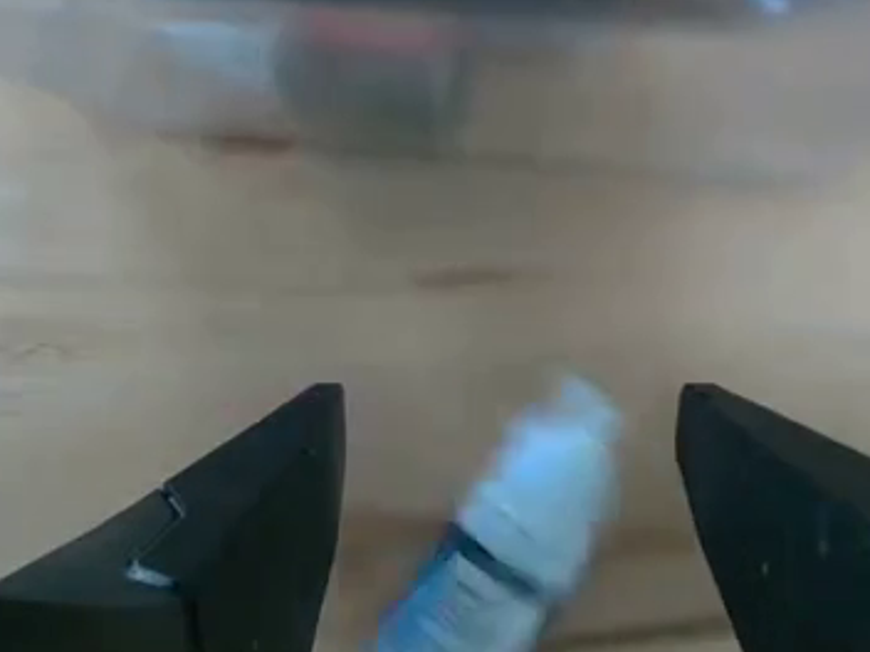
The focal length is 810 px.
Give me the side offset to the fallen bottle at (507, 542), measured from the fingertips. Give it in cm. 0.3 centimeters to the left
